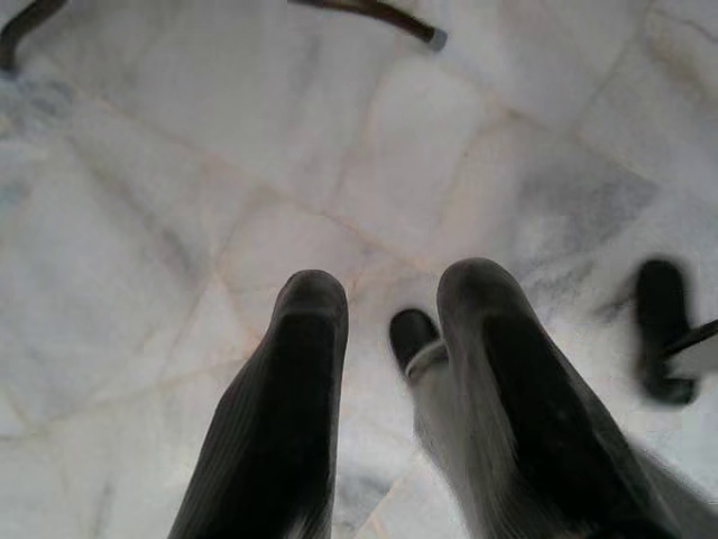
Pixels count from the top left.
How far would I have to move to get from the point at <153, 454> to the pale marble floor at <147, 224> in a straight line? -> ~0.337 m
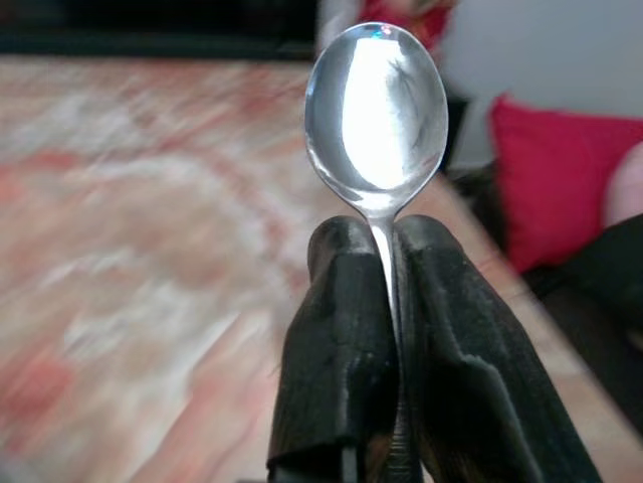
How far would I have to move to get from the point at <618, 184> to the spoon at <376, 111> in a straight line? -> ~0.868 m
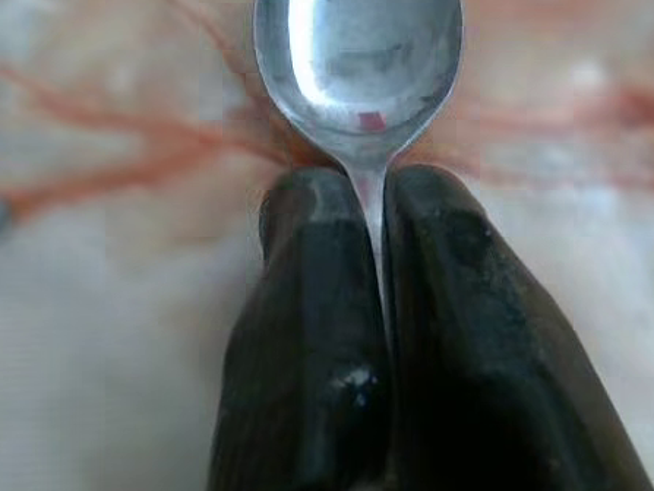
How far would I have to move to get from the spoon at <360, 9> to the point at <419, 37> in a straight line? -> ~0.014 m
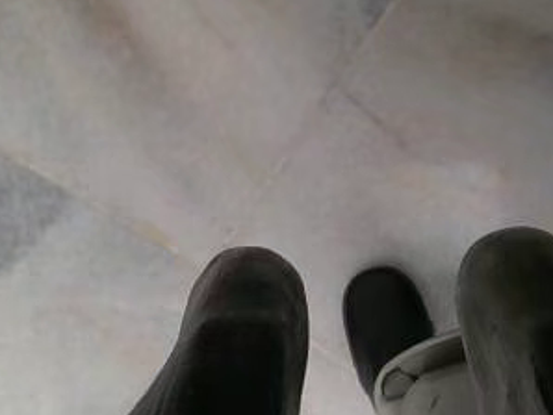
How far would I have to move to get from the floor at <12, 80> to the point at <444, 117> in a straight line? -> ~0.368 m
